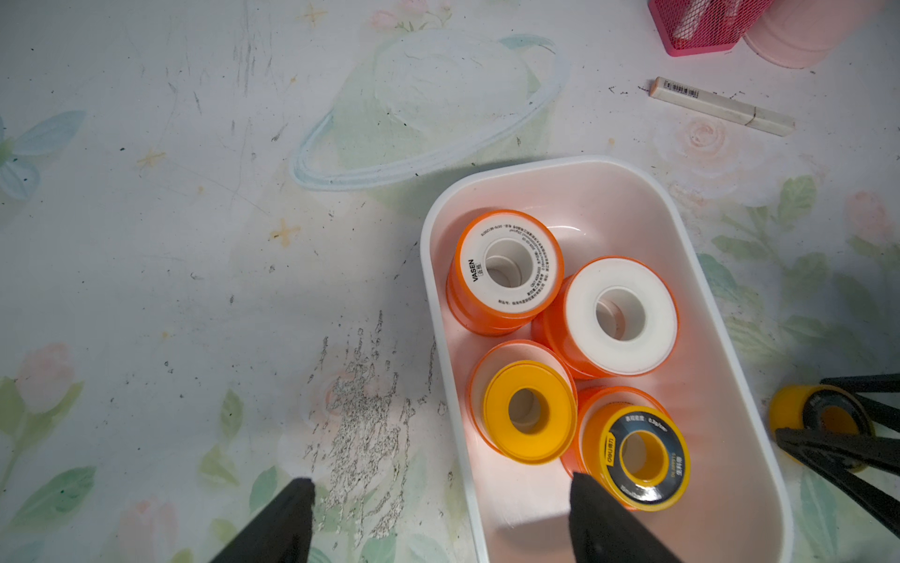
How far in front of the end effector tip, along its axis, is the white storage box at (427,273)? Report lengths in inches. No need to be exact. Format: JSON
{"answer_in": 4}

